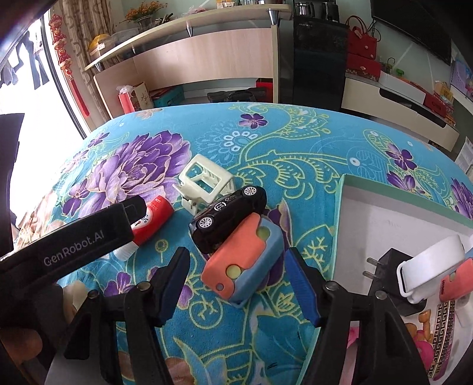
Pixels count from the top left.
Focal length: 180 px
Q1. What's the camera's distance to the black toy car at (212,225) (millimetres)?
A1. 131 millimetres

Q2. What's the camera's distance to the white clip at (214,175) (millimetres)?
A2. 167 millimetres

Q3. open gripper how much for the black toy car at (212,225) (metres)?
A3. 0.027 metres

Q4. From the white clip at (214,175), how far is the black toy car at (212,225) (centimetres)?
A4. 5.5 centimetres

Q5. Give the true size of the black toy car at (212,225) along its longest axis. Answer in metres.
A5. 0.069 metres

